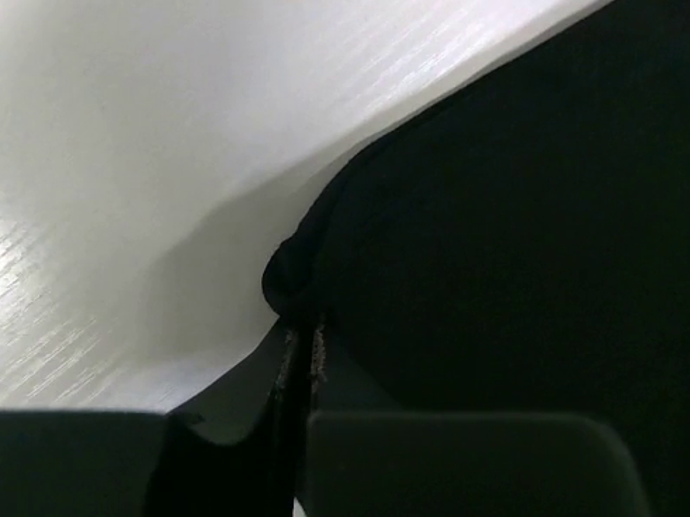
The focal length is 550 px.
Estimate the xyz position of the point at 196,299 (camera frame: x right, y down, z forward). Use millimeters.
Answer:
(-37, 10, 138)

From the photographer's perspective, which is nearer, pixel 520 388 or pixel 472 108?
pixel 472 108

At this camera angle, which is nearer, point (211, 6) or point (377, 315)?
point (211, 6)

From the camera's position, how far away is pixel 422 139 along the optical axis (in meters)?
0.15

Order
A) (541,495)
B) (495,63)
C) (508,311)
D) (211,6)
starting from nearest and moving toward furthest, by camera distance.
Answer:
1. (541,495)
2. (211,6)
3. (495,63)
4. (508,311)

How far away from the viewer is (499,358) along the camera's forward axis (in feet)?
0.59

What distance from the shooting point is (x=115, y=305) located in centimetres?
13.1

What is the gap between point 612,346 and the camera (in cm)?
19.3

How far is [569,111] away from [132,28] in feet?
0.40

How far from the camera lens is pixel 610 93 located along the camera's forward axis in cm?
16.7

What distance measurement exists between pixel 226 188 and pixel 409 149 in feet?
0.16

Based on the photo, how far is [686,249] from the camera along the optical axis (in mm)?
194

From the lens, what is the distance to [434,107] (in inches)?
5.76

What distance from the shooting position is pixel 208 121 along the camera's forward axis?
0.13m

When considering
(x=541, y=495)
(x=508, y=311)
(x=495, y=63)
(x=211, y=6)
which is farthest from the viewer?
(x=508, y=311)

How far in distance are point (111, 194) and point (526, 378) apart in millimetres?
139

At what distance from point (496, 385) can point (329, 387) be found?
108mm

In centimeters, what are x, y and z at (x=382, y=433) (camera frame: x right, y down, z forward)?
(0.2, 1.0, 3.3)

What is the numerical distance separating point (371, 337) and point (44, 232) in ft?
0.29

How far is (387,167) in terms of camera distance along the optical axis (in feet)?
0.48

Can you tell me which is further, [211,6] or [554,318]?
[554,318]

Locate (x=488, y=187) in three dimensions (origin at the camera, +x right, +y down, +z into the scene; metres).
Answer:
(0.042, -0.021, 0.161)
